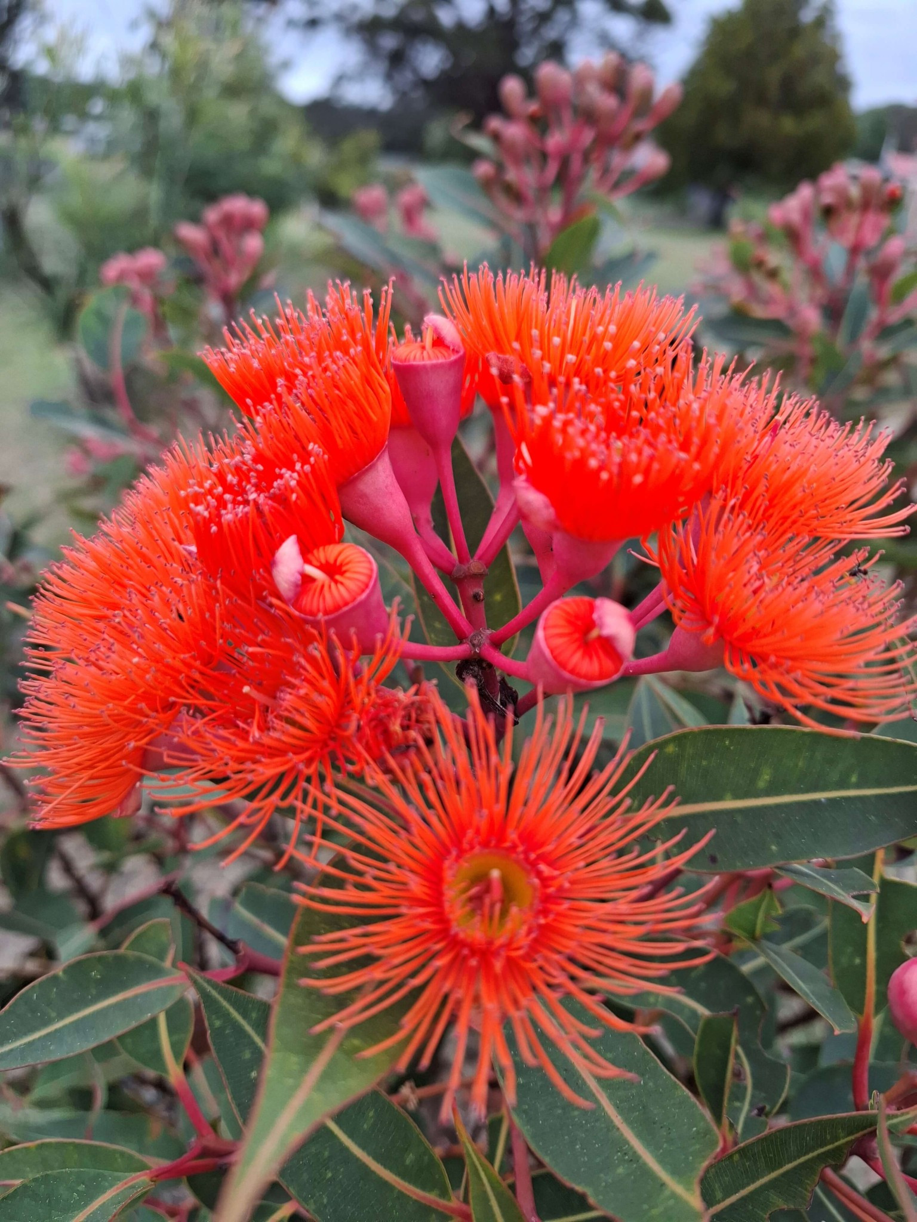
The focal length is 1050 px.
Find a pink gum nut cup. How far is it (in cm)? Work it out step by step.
Location: (334, 591)
Opposite edges: (277, 548), (387, 632)
Size in pixels = √((387 − 277)² + (632 − 548)²) = 138 px
True size ≈ 1.9 cm
Depth = focal length × true size ÷ size in pixels = 1050 × 1.9 ÷ 138 = 14.5 cm
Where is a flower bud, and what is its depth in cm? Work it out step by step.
Location: (431, 380)
Opposite edges: (429, 314), (436, 451)
Size in pixels = √((436 − 429)² + (451 − 314)²) = 137 px
True size ≈ 2.1 cm
Depth = focal length × true size ÷ size in pixels = 1050 × 2.1 ÷ 137 = 16.1 cm
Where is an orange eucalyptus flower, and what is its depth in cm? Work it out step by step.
Location: (499, 900)
Opposite edges: (316, 958), (694, 848)
Size in pixels = √((694 − 316)² + (958 − 848)²) = 394 px
True size ≈ 5.1 cm
Depth = focal length × true size ÷ size in pixels = 1050 × 5.1 ÷ 394 = 13.6 cm
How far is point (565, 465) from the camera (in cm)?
14.3
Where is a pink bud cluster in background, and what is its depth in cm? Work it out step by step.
Location: (571, 142)
Opposite edges: (493, 203), (654, 81)
Size in pixels = √((654 − 493)² + (203 − 81)²) = 202 px
True size ≈ 7.5 cm
Depth = focal length × true size ÷ size in pixels = 1050 × 7.5 ÷ 202 = 39.0 cm
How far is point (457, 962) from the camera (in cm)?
13.5
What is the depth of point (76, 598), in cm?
16.7
